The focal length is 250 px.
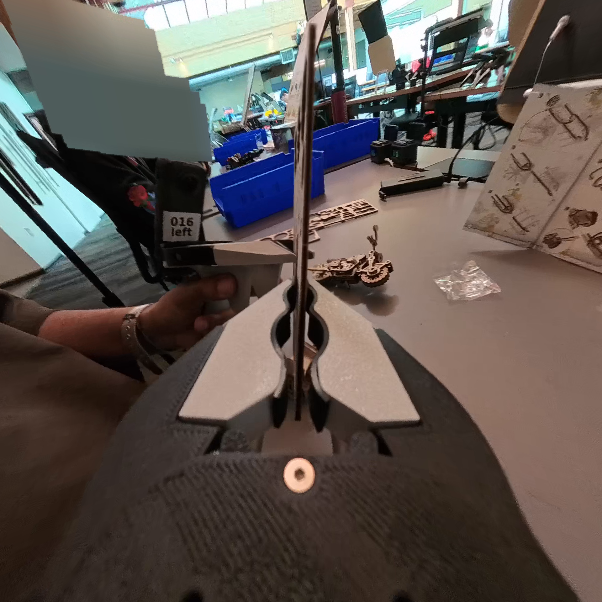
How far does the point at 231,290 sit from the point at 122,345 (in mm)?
206

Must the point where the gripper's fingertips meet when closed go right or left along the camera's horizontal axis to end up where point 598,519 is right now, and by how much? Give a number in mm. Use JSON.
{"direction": "right", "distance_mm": 171}

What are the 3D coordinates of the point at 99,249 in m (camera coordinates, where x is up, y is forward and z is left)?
(0.719, 3.542, 2.825)

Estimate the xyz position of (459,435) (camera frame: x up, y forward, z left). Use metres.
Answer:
(-0.032, 0.061, -0.038)

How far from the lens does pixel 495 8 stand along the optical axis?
4374mm

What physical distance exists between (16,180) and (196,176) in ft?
2.152

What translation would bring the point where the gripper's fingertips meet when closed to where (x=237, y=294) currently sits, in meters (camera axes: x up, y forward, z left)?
(-0.010, 0.051, 0.051)

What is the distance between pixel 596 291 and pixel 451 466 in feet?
1.130

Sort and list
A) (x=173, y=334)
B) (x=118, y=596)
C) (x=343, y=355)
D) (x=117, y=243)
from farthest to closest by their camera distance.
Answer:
(x=117, y=243), (x=173, y=334), (x=343, y=355), (x=118, y=596)

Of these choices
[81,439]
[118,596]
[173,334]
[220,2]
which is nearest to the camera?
[118,596]

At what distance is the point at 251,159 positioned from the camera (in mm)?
1089

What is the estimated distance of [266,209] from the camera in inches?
26.12

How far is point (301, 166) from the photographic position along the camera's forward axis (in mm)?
114

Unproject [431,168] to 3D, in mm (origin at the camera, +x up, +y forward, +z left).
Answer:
(346, 660, -342)

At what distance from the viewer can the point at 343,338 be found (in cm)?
8.9

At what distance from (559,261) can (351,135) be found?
31.04 inches

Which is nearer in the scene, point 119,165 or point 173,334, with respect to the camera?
point 173,334

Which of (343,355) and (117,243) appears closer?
(343,355)

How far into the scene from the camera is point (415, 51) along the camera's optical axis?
14.603 ft

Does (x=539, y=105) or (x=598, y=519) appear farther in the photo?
(x=539, y=105)

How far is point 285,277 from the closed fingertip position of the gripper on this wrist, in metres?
0.276

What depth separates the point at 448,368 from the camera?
23.6 cm

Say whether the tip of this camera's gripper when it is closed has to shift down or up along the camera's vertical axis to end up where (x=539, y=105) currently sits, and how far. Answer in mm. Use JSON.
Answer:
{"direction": "up", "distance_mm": 207}

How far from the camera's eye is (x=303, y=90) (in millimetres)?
98

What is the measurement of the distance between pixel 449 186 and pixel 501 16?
6.471 m

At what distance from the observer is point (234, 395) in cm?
7.0

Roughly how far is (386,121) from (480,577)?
12.340 feet
